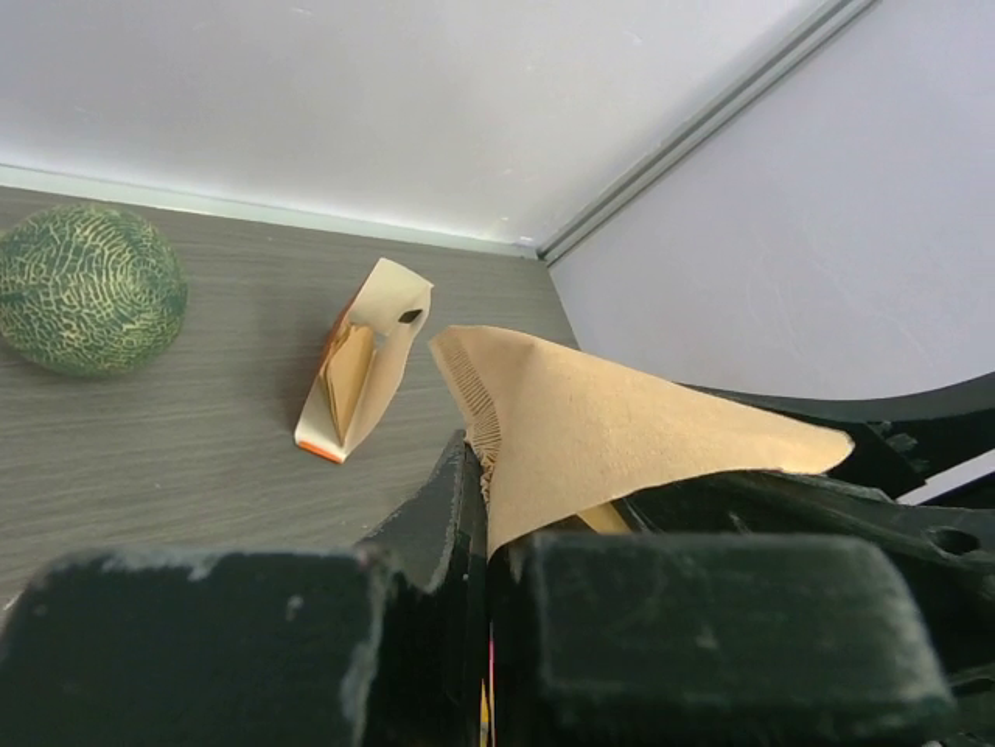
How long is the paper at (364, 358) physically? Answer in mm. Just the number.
185
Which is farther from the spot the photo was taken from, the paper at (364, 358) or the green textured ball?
paper
